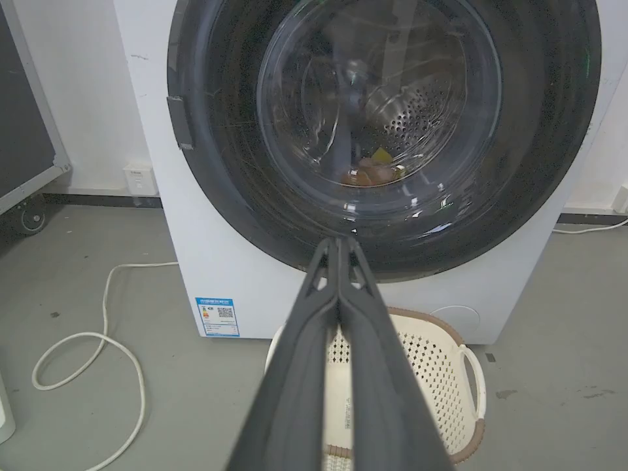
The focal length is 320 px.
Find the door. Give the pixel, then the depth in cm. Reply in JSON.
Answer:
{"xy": [384, 124], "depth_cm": 44.5}

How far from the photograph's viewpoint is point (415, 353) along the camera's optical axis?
0.59m

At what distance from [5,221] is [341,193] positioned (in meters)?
1.11

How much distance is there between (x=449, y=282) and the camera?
55.1 centimetres

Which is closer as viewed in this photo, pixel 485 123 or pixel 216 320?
pixel 485 123

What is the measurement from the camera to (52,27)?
875 millimetres

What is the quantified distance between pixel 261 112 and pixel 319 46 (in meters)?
0.11

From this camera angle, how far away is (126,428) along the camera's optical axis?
56.5 cm

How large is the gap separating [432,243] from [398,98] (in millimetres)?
208

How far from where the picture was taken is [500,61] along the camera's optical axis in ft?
1.14

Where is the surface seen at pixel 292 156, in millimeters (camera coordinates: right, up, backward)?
(-31, 116, -470)

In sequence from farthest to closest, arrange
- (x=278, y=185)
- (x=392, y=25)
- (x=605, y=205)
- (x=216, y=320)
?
(x=605, y=205) → (x=216, y=320) → (x=278, y=185) → (x=392, y=25)

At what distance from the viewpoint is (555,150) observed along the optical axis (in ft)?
1.18

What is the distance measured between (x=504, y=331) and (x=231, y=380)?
0.61 metres

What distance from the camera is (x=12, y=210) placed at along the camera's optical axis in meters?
0.99

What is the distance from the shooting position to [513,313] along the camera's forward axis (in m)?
0.76

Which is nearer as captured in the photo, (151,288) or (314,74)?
(314,74)

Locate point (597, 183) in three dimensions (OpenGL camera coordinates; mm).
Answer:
(961, 176, -975)
